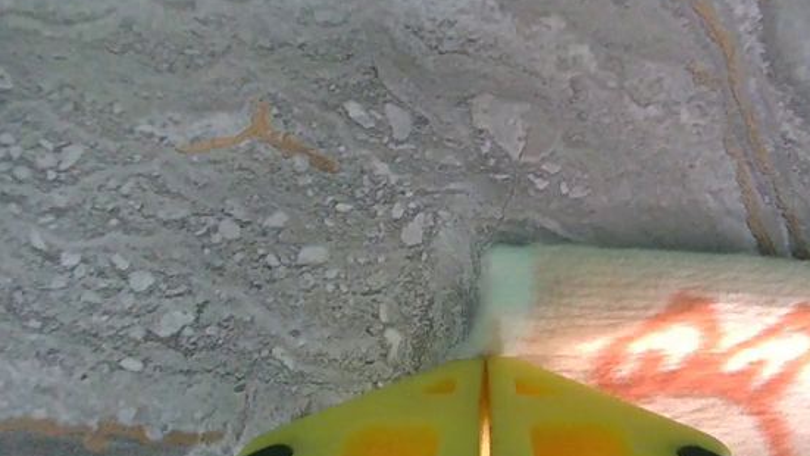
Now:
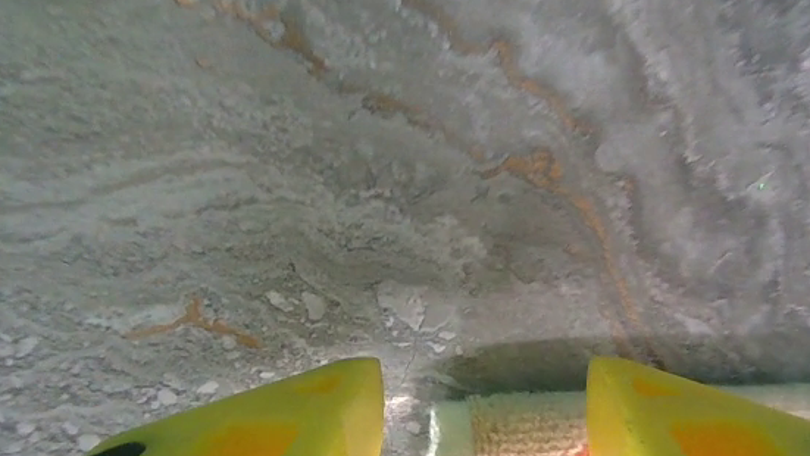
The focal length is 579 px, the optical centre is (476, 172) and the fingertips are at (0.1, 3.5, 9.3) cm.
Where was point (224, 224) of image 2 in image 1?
[296, 13]
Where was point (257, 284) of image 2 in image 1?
[334, 92]
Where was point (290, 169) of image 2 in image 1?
out of view
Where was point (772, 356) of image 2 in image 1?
out of view
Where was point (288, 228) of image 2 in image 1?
[371, 22]
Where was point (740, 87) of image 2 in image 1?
out of view
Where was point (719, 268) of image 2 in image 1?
out of view
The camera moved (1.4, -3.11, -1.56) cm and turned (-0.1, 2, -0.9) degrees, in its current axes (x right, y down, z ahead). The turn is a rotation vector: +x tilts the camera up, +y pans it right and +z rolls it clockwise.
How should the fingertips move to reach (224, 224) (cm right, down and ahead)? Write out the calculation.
Match in image 1: (296, 13)
Lens distortion: small
With the camera's turn undone = (296, 13) rotated by (0.1, -2, 0.9) degrees = (276, 7)
Shift in y = 7 - 224 = -217 px
Pixels from centre = 7 - 172 = -165 px
Depth = (focal length * move down - pixels from centre * move ahead) / shift = (579 * (-3.11) - (-165) * (-1.56)) / (-217) = (-1800.69 - 257.4) / (-217) = -2058.09 / (-217) = 9.5 cm
Right of the camera = (x - centre x) * depth / focal length = (224 - 476) * 9.5 / 579 = -4.1 cm
Down from the camera = (y - centre y) * depth / focal length = (224 - 172) * 9.5 / 579 = 0.9 cm
From the fingertips = (right, down, depth) - fingertips = (-4.1, 0.9, 9.5) - (0.1, 3.5, 9.3) = (-4.2, -2.6, 0.2) cm
Between the fingers? no
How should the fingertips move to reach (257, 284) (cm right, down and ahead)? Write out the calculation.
Match in image 1: (334, 92)
Lens distortion: small
With the camera's turn undone = (334, 92) rotated by (0.1, -2, 0.9) degrees = (314, 88)
Shift in y = 88 - 284 = -196 px
Pixels from centre = 88 - 172 = -84 px
Depth = (focal length * move down - pixels from centre * move ahead) / shift = (579 * (-3.11) - (-84) * (-1.56)) / (-196) = (-1800.69 - 131.04) / (-196) = -1931.73 / (-196) = 9.9 cm
Right of the camera = (x - centre x) * depth / focal length = (257 - 476) * 9.9 / 579 = -3.7 cm
Down from the camera = (y - centre y) * depth / focal length = (284 - 172) * 9.9 / 579 = 1.9 cm
From the fingertips = (right, down, depth) - fingertips = (-3.7, 1.9, 9.9) - (0.1, 3.5, 9.3) = (-3.8, -1.6, 0.6) cm
Between the fingers? maybe
